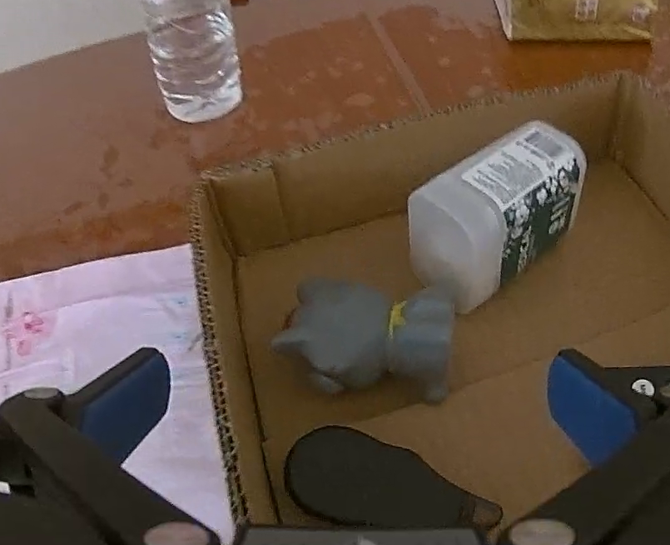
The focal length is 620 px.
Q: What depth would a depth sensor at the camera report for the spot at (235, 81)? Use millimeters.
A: 431
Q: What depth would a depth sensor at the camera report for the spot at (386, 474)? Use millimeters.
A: 232
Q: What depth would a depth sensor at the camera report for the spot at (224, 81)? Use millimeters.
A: 422
